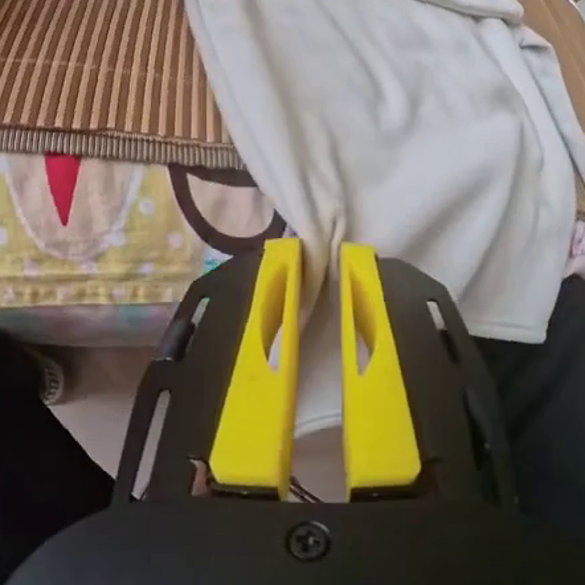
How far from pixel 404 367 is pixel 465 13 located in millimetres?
461

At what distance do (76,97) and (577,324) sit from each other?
1.776 feet

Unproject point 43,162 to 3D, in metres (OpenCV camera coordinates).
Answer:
(-0.122, -0.059, 0.152)

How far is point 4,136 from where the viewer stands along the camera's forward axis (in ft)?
0.462

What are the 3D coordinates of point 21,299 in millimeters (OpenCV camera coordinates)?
(-145, 7, 171)

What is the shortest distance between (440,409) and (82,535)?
0.071 metres

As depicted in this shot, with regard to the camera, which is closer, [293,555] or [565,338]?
[293,555]

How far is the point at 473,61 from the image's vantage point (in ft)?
1.002

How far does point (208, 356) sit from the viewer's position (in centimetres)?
8.7

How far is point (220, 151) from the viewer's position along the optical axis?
196 millimetres

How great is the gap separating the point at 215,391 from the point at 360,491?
0.120ft

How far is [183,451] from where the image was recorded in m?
0.069

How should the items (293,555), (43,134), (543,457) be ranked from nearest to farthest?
(293,555)
(43,134)
(543,457)

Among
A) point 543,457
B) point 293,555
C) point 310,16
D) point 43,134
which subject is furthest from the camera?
point 543,457

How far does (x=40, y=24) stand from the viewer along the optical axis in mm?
151

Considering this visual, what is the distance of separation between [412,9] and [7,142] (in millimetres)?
363

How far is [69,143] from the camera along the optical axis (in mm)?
157

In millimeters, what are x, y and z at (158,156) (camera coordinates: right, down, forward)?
(-71, -69, 179)

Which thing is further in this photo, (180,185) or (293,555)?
(180,185)

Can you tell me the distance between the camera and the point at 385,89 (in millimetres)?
243

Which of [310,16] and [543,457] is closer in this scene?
[310,16]

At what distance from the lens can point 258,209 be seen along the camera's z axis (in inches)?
8.16

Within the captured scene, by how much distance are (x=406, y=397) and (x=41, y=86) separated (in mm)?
213
